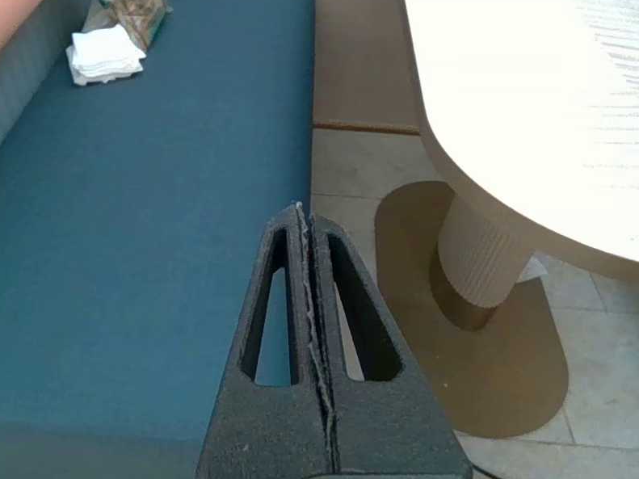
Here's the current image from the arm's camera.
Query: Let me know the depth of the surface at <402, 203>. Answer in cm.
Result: ~144.6 centimeters
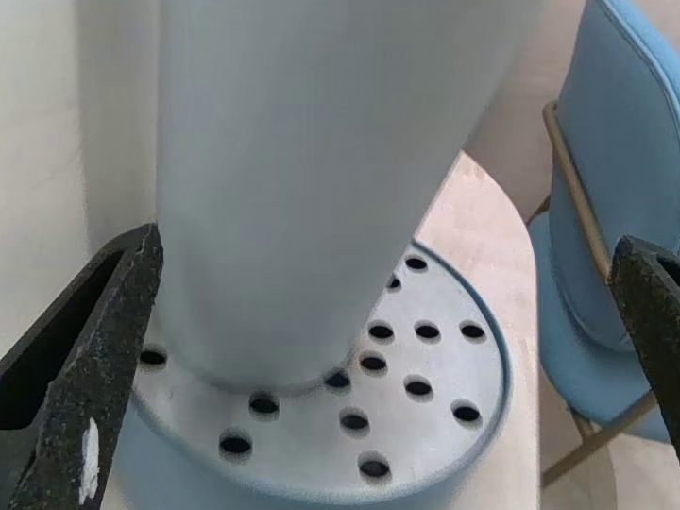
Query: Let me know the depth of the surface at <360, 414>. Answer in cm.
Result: ~17.9 centimeters
